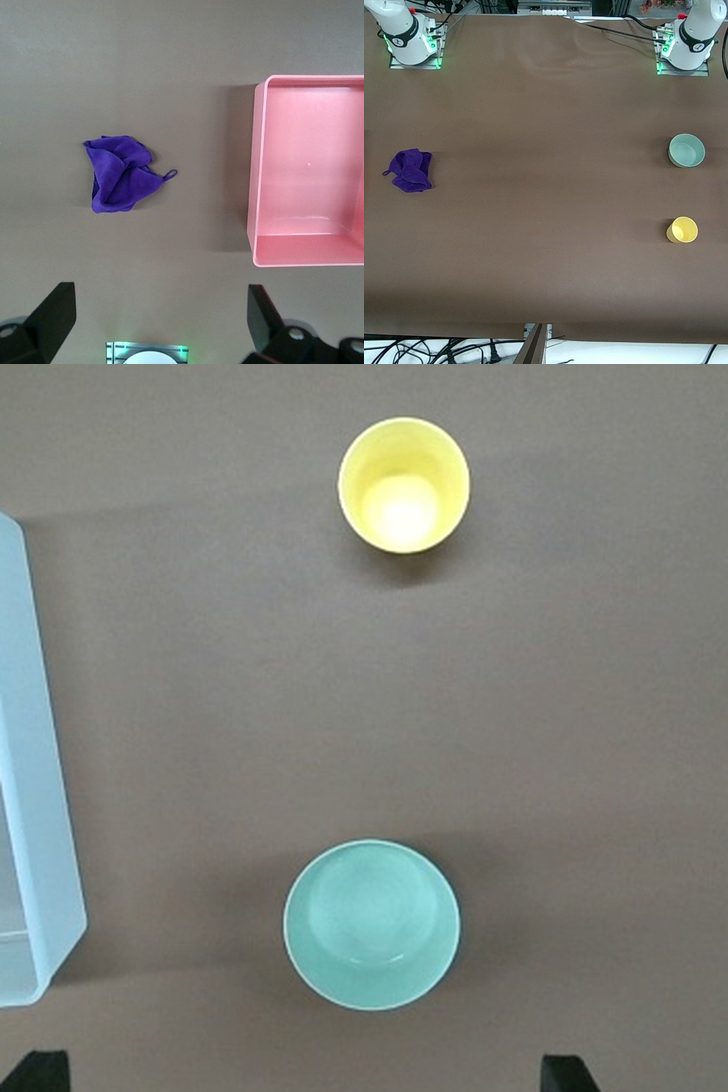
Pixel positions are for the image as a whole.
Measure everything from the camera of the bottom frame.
In reality, the mint-green bowl at <371, 922> is 12.1 centimeters wide.
Seen from the camera, the mint-green bowl at <371, 922> lies at a depth of 58.6 centimeters.
